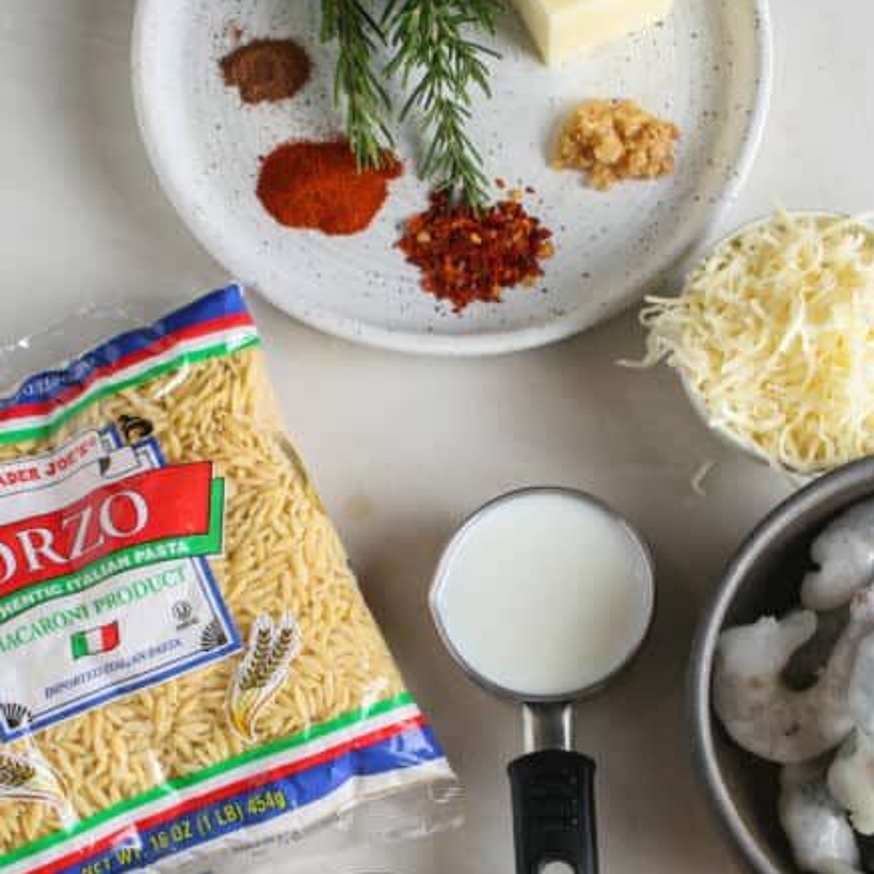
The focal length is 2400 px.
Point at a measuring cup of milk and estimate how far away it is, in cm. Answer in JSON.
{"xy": [544, 658], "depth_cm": 74.4}
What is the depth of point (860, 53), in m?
0.821
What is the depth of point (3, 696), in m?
0.725
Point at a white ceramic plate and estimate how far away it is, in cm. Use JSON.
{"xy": [522, 103], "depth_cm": 80.3}
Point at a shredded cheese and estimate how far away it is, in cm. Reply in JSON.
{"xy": [804, 339], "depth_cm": 73.1}
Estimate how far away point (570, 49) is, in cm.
79.6
